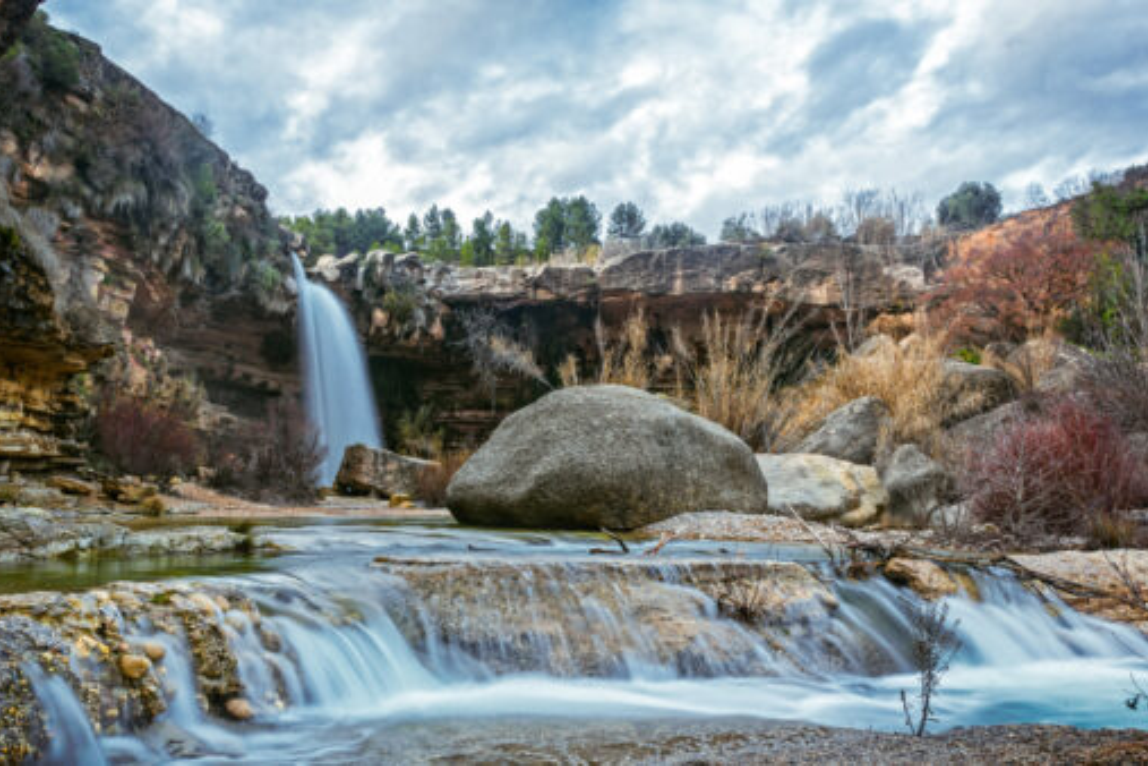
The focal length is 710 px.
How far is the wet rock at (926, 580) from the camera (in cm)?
345.5
